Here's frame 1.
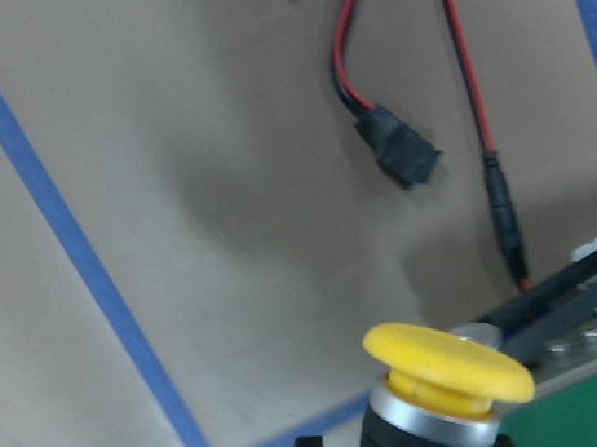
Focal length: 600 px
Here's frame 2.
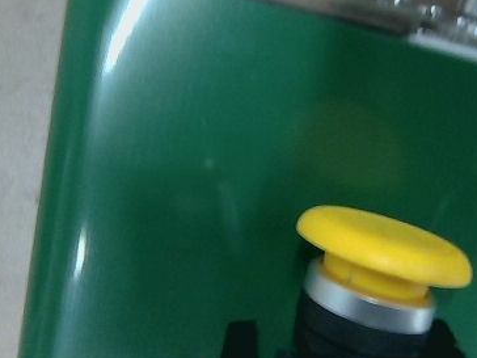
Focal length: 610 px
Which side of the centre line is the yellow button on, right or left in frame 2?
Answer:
right
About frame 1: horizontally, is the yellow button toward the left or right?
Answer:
right
